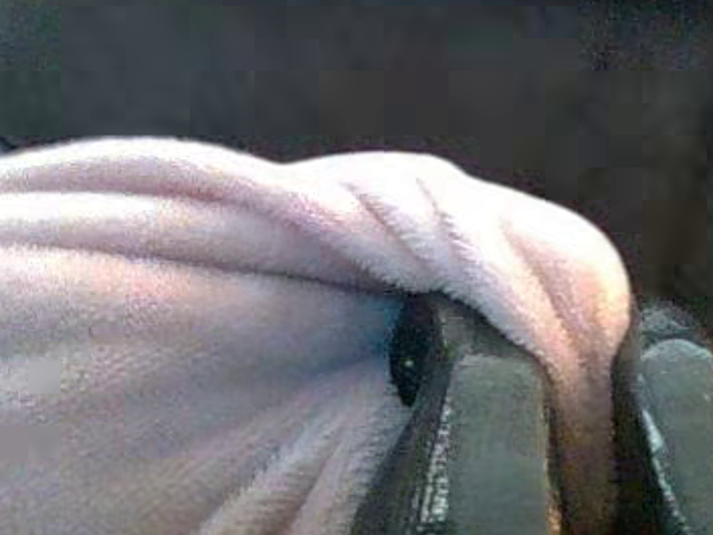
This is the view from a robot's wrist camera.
In camera coordinates, the point at [681, 330] has a depth of 8 centimetres.
Measured from the camera, the point at [578, 309] is 8 centimetres away.
The depth of the point at [312, 426] is 10 centimetres.
